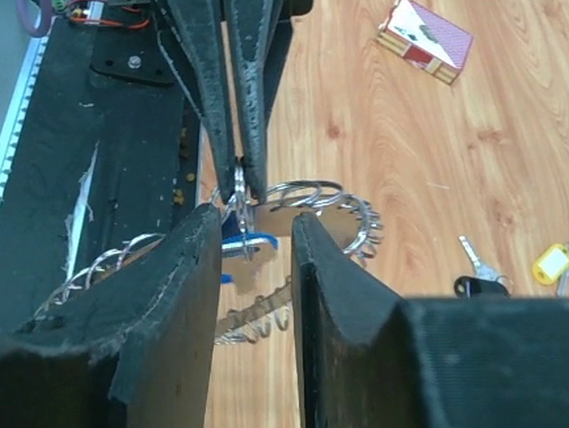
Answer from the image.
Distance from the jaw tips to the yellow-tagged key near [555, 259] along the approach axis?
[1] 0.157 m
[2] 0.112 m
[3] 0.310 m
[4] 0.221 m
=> 1
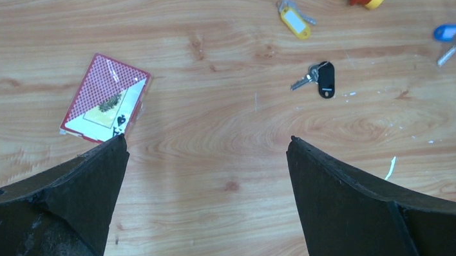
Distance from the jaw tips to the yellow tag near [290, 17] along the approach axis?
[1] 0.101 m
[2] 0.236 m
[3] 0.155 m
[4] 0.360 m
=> 2
